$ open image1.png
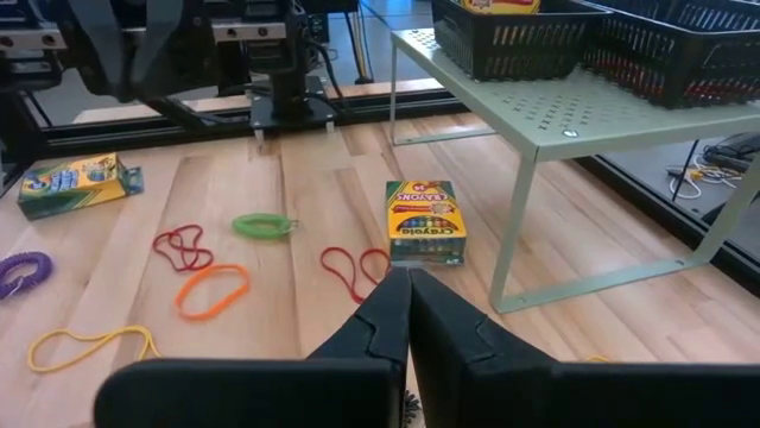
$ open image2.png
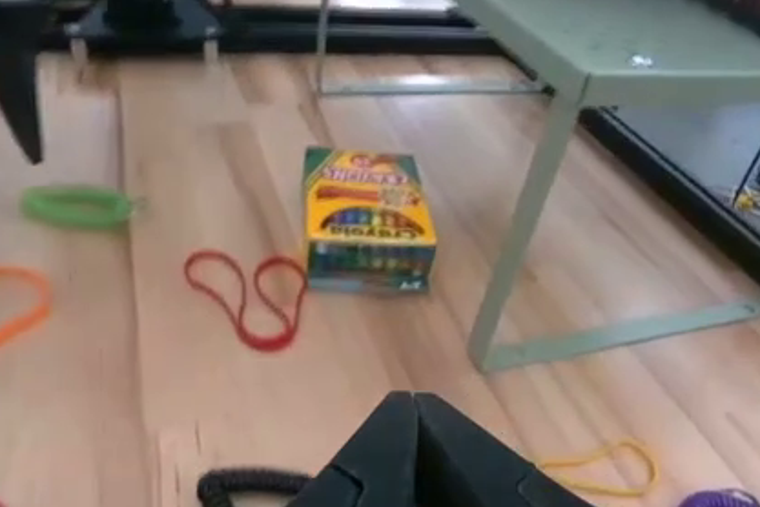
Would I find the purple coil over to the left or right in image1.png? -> Left
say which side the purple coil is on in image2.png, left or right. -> Right
